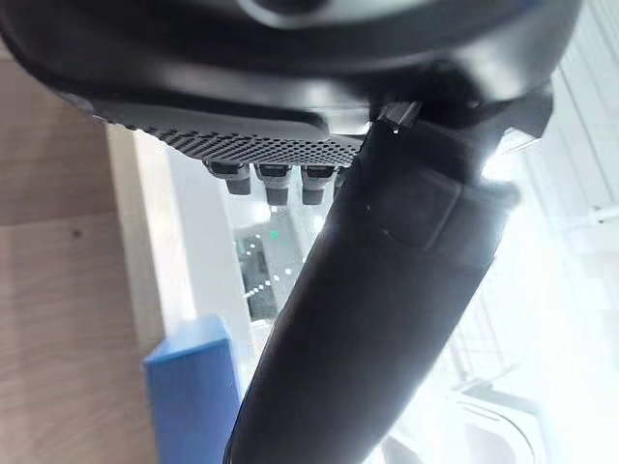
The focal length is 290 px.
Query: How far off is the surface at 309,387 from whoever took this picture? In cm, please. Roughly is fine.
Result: 6 cm
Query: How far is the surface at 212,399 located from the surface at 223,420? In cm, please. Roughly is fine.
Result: 1 cm
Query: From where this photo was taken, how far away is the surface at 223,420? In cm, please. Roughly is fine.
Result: 12 cm
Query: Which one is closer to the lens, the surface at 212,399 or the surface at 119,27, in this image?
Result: The surface at 119,27
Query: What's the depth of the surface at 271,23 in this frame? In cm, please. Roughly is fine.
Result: 3 cm
